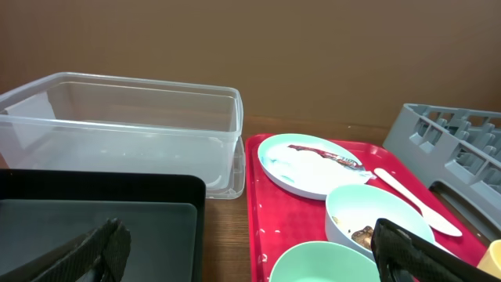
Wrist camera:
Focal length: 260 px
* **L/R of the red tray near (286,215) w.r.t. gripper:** Right
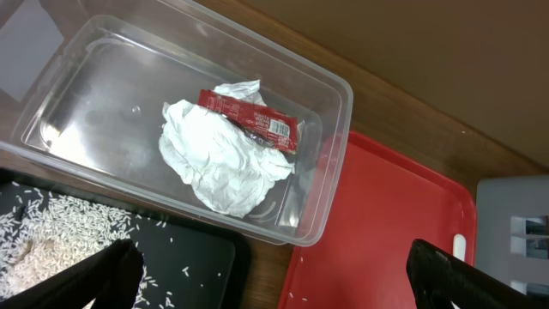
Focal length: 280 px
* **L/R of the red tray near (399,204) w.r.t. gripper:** Right
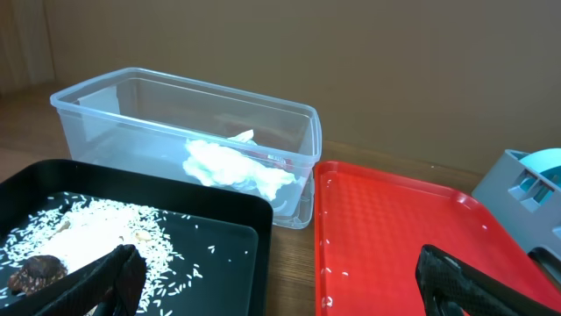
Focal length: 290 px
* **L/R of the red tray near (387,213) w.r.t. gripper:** Right
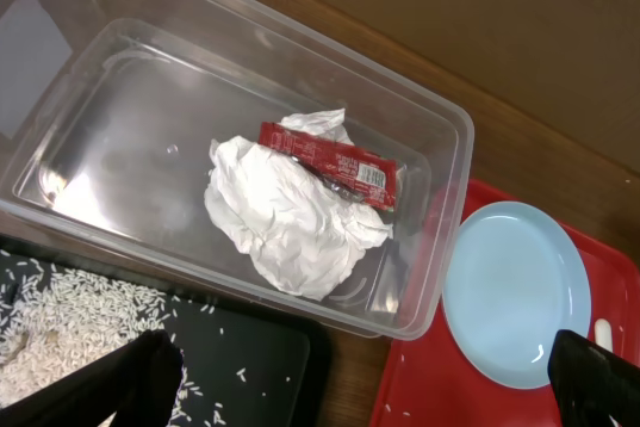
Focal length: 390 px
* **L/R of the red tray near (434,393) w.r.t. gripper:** Right
